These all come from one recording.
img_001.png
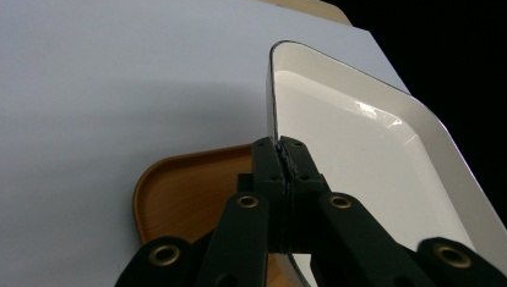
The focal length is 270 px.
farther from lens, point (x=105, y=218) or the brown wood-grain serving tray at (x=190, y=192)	brown wood-grain serving tray at (x=190, y=192)
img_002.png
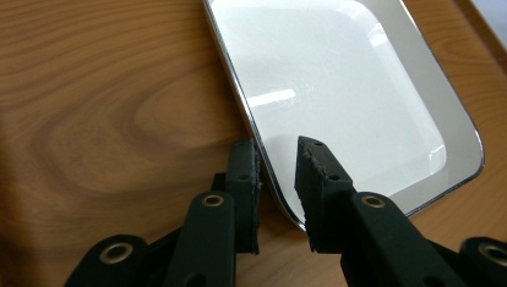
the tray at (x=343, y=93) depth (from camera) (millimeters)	163
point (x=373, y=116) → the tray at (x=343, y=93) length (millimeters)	25
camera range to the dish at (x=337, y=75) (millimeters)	166
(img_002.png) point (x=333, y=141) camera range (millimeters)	147
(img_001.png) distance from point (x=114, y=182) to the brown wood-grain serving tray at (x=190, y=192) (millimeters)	51
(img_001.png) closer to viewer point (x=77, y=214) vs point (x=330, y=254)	point (x=330, y=254)
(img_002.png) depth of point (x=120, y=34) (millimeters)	122
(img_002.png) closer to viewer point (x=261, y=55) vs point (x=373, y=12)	point (x=261, y=55)
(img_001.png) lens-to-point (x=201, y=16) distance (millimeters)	304
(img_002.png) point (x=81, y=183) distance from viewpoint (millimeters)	96
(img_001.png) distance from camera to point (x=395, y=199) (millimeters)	173
